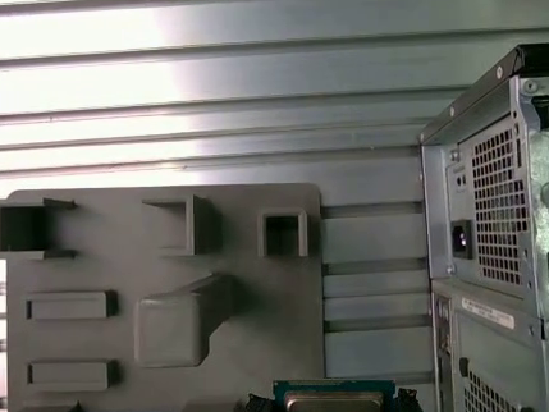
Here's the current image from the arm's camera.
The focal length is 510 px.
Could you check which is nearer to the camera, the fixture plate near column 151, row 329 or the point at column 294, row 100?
Looking at the fixture plate near column 151, row 329 and the point at column 294, row 100, what sits nearer the lens is the fixture plate near column 151, row 329.

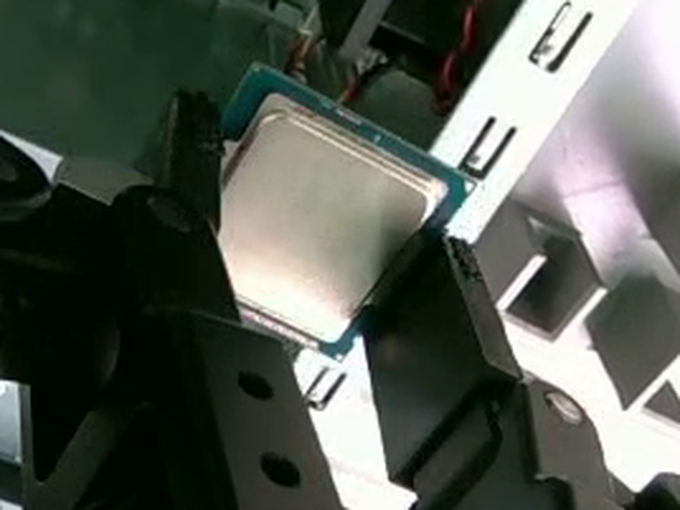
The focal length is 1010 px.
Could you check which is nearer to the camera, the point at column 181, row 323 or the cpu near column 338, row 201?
Looking at the point at column 181, row 323 and the cpu near column 338, row 201, what sits nearer the lens is the point at column 181, row 323.

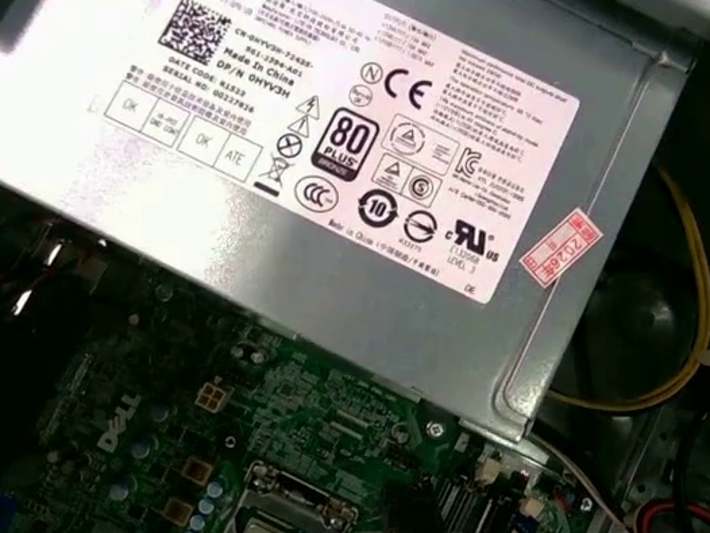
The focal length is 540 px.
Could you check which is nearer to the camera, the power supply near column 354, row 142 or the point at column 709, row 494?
Looking at the power supply near column 354, row 142 and the point at column 709, row 494, what sits nearer the lens is the power supply near column 354, row 142.

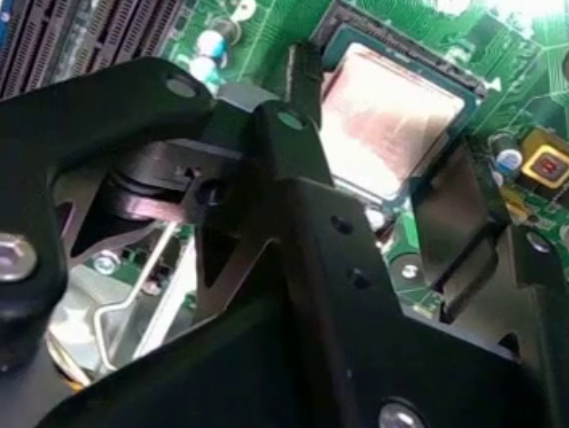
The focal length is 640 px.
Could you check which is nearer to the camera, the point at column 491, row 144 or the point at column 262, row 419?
Looking at the point at column 491, row 144 and the point at column 262, row 419, what sits nearer the lens is the point at column 262, row 419.

